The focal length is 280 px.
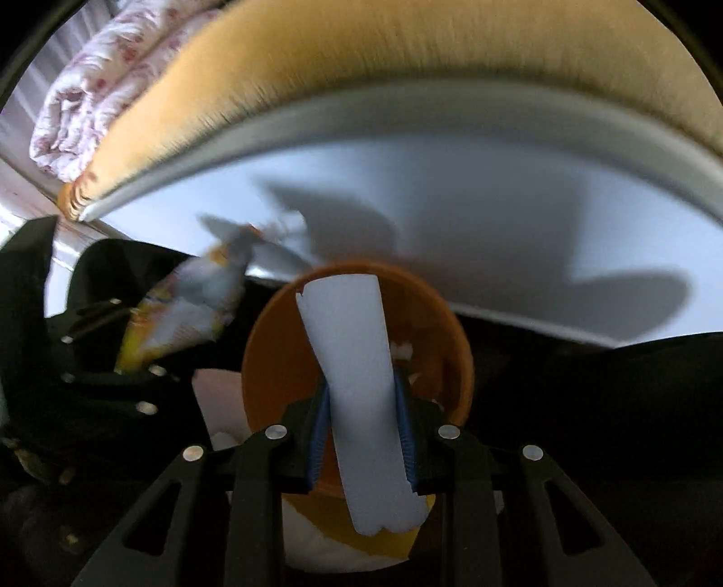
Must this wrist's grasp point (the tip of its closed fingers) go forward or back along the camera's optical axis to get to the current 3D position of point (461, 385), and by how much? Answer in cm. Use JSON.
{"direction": "forward", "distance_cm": 9.2}

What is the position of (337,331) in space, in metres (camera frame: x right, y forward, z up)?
(-0.011, 0.114, -0.008)

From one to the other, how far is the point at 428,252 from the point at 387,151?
0.13 m

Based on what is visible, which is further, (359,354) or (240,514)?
(359,354)

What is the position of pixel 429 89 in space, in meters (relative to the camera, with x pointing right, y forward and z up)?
(0.025, 0.080, 0.087)

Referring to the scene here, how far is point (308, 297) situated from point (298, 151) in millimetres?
127

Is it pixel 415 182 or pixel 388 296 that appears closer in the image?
pixel 415 182

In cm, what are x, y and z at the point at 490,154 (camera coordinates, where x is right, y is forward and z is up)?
(7.1, 12.7, 8.9)

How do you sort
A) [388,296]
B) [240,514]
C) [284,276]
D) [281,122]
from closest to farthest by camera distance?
1. [240,514]
2. [281,122]
3. [388,296]
4. [284,276]

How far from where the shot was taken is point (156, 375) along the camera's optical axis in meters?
0.12

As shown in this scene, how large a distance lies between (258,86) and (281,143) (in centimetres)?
6.6

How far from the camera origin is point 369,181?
0.626 ft

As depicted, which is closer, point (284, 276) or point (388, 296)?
point (388, 296)

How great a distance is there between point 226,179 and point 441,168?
0.665 ft

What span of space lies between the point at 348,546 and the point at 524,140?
0.33 metres

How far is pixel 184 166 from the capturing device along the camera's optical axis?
176mm

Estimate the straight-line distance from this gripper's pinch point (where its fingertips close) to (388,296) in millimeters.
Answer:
189

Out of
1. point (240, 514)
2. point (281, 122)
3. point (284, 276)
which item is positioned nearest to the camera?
point (240, 514)

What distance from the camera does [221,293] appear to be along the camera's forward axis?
0.480ft

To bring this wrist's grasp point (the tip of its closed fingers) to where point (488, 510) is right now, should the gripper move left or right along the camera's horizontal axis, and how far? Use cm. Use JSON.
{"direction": "right", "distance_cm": 2.6}

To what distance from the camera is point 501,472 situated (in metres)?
0.06

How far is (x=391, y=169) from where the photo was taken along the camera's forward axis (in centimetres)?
17.0

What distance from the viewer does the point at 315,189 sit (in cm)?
22.1

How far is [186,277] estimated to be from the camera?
0.13 m

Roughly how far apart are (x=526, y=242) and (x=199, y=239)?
0.49m

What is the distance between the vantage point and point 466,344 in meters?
0.22

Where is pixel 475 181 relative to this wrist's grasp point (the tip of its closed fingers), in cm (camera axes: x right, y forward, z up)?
(7.0, 2.5, 12.1)
